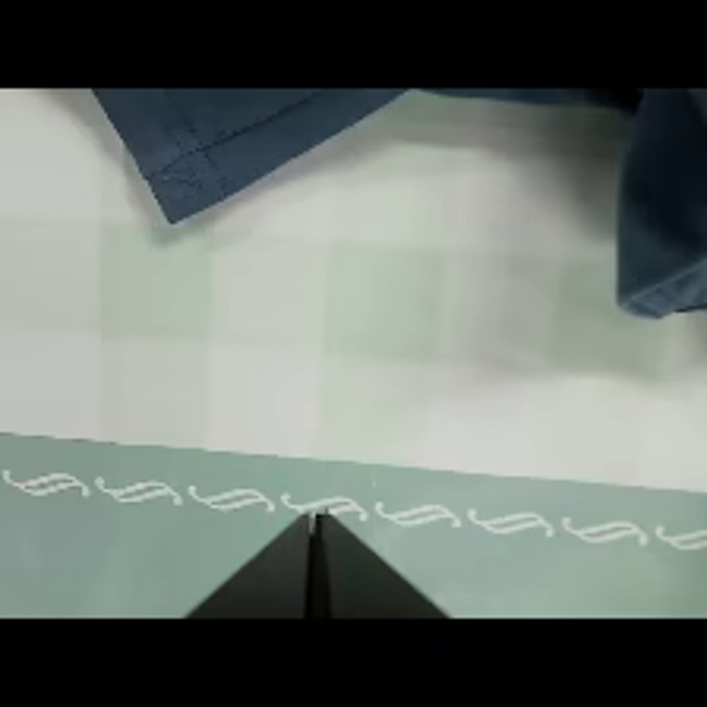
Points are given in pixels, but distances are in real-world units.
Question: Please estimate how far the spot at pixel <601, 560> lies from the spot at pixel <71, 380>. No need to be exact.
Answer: About 22cm

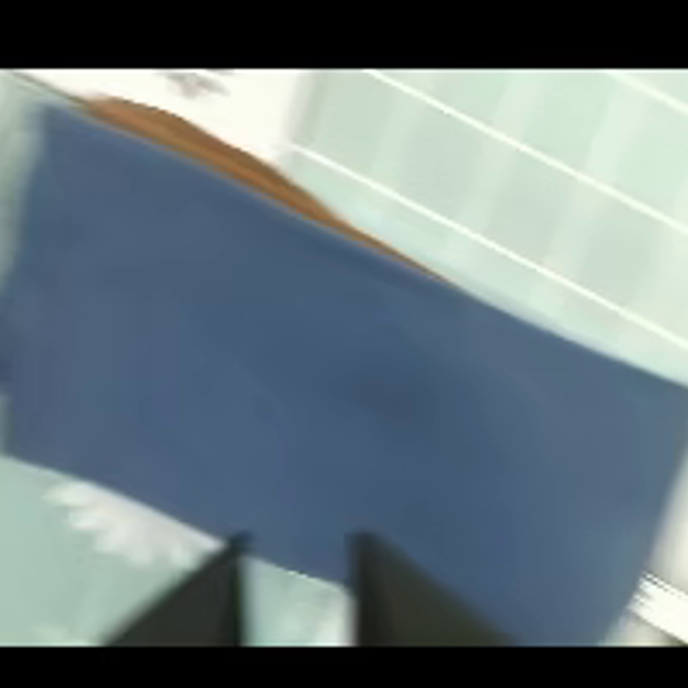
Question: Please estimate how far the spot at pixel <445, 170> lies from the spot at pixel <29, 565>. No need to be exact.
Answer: About 36cm

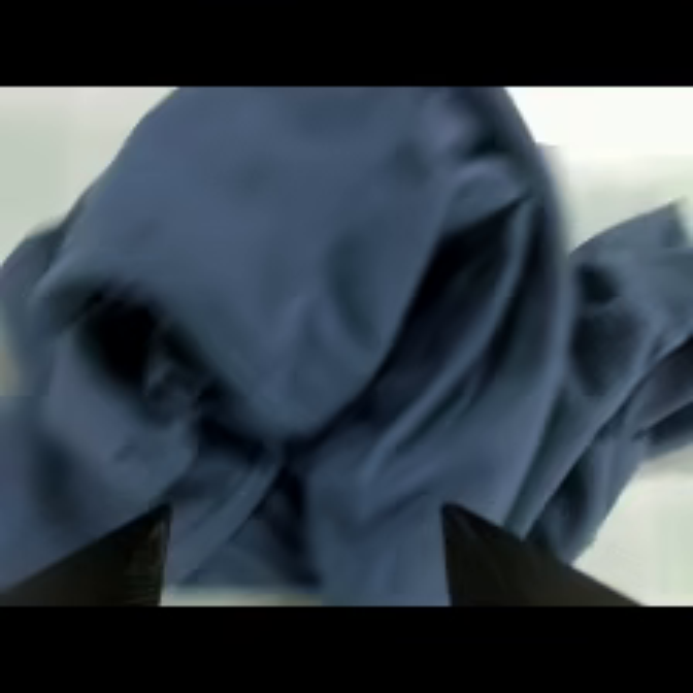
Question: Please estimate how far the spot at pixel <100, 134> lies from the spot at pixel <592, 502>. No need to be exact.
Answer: About 28cm

